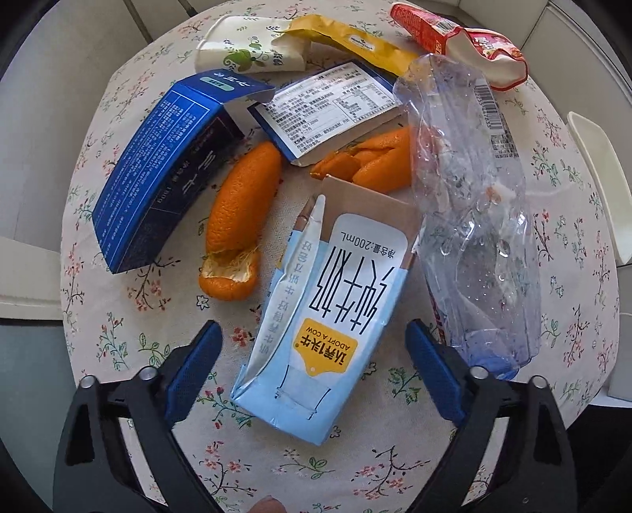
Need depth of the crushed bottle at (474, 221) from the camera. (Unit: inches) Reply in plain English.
About 4in from the camera.

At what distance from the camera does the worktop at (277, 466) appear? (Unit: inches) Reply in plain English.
Maybe 5in.

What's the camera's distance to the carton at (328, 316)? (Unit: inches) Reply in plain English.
That's 4in.

